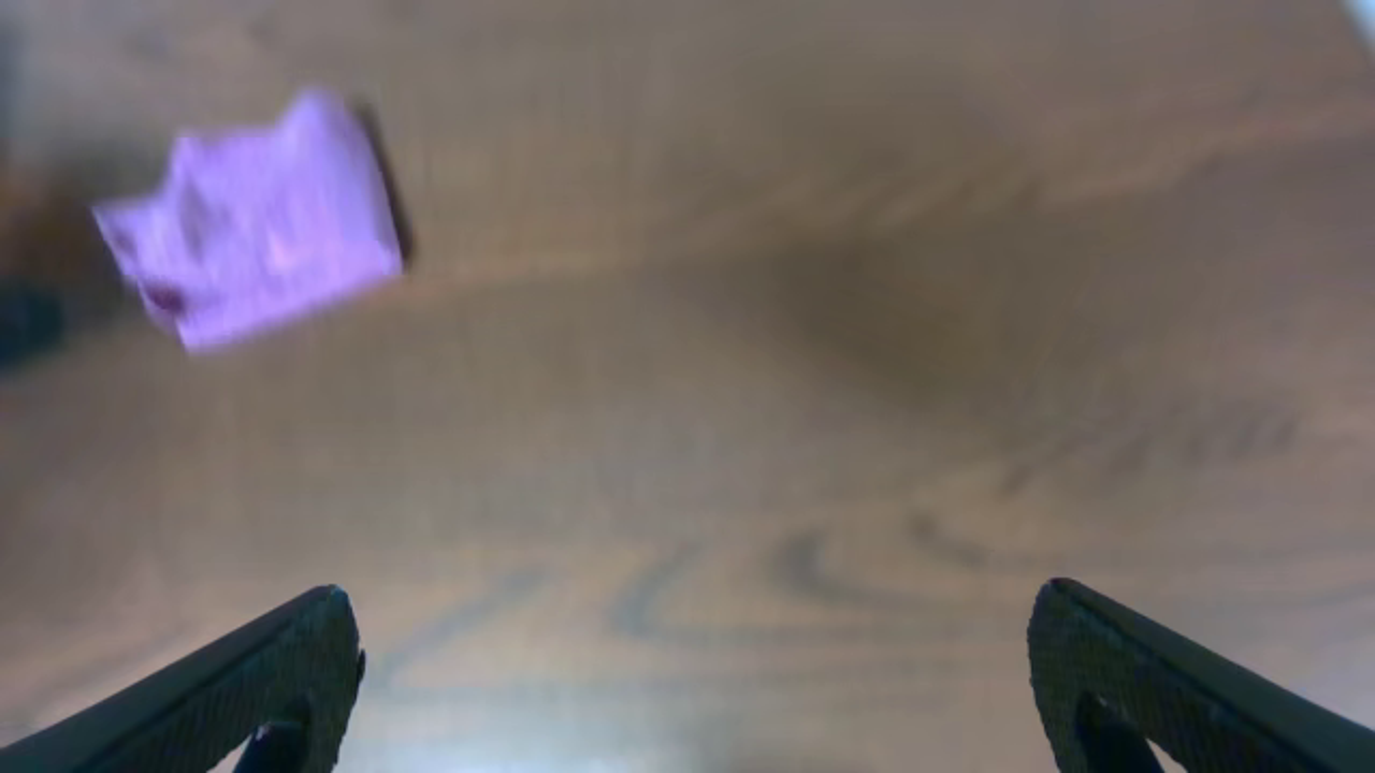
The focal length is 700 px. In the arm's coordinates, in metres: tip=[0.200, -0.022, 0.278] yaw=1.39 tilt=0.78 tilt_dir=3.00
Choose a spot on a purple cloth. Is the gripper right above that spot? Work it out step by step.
Purple cloth: at (261, 237)
Where the gripper would land: (703, 636)
Error right in the image ≈ -0.257 m
Error up in the image ≈ 0.216 m
Image right, in the arm's axes = (cos(yaw), sin(yaw)) = (cos(1.39), sin(1.39)) = (0.180, 0.984)
Image up, in the arm's axes = (-sin(yaw), cos(yaw)) = (-0.984, 0.180)
Move = error right × image right + error up × image up = -0.257 × (0.180, 0.984) + 0.216 × (-0.984, 0.180) = (-0.259, -0.214) m
Goal = tip + move = (0.200, -0.022) + (-0.259, -0.214) = (-0.059, -0.236) m
Distance to move = √((-0.259)² + (-0.214)²) = 0.336 m
Lined up (within 0.02 m)? 0.336 ≥ 0.02, so no
